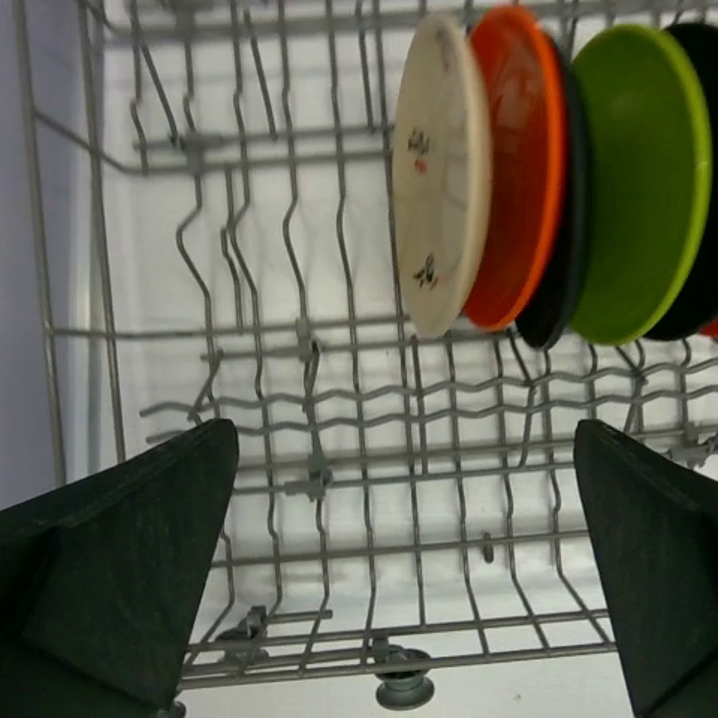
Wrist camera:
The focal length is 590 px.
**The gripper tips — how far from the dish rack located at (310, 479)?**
22.0 cm

